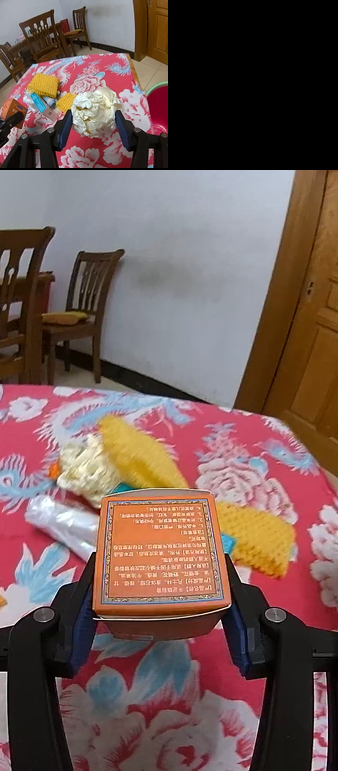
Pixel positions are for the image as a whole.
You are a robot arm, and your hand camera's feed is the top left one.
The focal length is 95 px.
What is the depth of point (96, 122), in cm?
10.2
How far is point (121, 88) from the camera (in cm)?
25.3
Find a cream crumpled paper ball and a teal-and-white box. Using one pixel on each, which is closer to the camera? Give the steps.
Cream crumpled paper ball: pixel (95, 110), depth ≈ 10.3 cm
Teal-and-white box: pixel (41, 105), depth ≈ 18.9 cm
Depths: 10.3 < 18.9
Answer: cream crumpled paper ball
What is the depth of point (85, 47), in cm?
198.8
